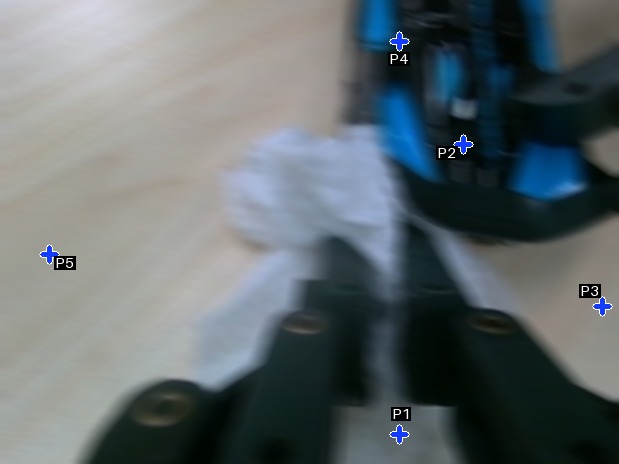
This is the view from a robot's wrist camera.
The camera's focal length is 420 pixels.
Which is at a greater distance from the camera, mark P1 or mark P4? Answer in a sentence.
Mark P4 lies farther out.

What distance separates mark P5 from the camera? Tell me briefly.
11.3 centimetres or so.

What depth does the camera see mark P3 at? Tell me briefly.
Somewhere near 11.9 centimetres.

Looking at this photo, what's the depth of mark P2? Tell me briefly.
Close to 10.5 centimetres.

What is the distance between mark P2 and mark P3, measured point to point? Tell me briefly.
About 6.7 centimetres apart.

